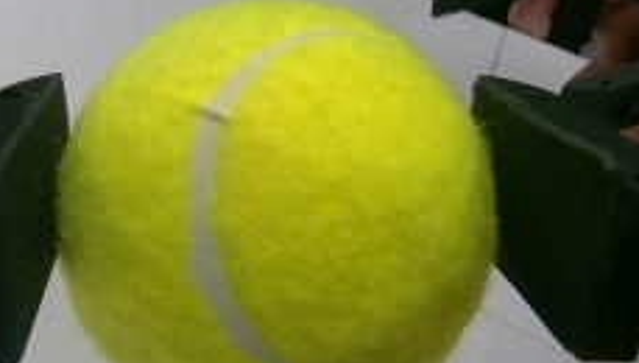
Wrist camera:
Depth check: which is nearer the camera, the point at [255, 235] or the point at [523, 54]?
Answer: The point at [255, 235]
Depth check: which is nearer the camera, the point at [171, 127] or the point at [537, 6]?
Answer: The point at [171, 127]
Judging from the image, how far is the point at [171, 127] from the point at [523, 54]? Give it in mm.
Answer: Approx. 400 millimetres
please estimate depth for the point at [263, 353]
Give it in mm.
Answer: Approx. 79 millimetres
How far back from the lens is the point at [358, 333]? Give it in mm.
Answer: Approx. 80 millimetres
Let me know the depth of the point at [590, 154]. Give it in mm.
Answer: Approx. 84 millimetres
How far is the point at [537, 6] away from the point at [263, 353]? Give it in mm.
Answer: Approx. 252 millimetres
